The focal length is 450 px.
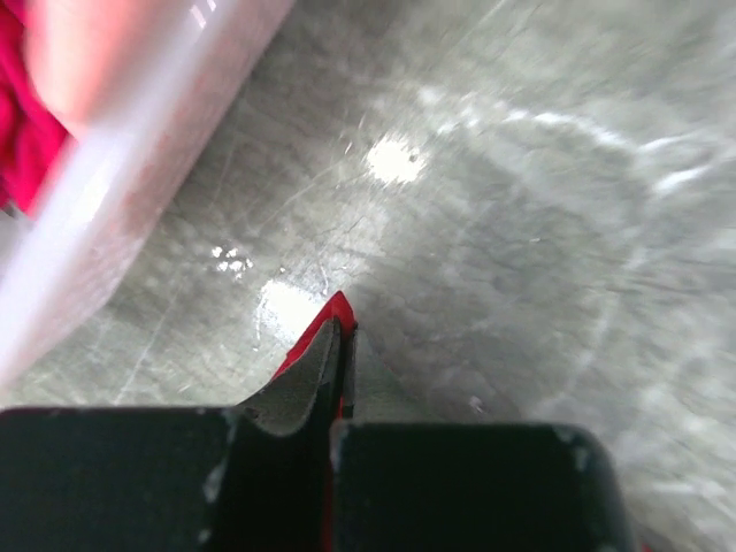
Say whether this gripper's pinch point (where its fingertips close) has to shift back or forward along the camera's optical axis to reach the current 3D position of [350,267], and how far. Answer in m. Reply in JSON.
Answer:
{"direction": "forward", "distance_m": 0.046}

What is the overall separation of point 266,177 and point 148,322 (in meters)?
0.090

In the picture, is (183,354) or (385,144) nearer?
(385,144)

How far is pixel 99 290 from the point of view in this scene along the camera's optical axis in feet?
0.576

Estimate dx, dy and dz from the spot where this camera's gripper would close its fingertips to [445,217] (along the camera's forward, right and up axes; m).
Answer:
(0.037, 0.039, 0.043)

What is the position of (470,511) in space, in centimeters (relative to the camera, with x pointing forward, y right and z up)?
(2.9, 0.7, -1.5)

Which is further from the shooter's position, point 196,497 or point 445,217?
point 445,217

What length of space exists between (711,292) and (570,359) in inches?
2.35

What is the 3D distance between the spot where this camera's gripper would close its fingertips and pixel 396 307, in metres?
0.050

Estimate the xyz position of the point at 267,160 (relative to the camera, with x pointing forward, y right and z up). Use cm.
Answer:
(19.2, -4.2, 5.1)

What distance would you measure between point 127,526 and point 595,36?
202 mm

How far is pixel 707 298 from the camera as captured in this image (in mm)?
178

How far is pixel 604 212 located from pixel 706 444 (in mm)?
109

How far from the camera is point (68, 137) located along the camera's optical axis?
0.578 feet

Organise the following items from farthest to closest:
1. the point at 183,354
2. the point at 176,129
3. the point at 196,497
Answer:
the point at 183,354 > the point at 176,129 > the point at 196,497

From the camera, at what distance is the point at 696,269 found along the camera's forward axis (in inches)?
6.95

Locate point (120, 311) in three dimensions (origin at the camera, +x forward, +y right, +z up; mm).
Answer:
(213, -118, -15)

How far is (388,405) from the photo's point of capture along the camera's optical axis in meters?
0.081

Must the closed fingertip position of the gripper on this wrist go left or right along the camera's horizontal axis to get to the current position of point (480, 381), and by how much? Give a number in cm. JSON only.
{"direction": "right", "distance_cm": 5.6}

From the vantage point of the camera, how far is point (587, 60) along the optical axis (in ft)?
0.554

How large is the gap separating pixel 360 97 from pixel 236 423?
168mm

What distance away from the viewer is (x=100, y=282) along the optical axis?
0.169m

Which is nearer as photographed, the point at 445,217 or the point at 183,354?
the point at 445,217

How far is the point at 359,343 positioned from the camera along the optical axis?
12.1 cm

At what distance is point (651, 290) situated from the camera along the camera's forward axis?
7.09 inches

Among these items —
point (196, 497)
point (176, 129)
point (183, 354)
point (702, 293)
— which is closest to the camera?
point (196, 497)

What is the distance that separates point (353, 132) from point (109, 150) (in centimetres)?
11.4
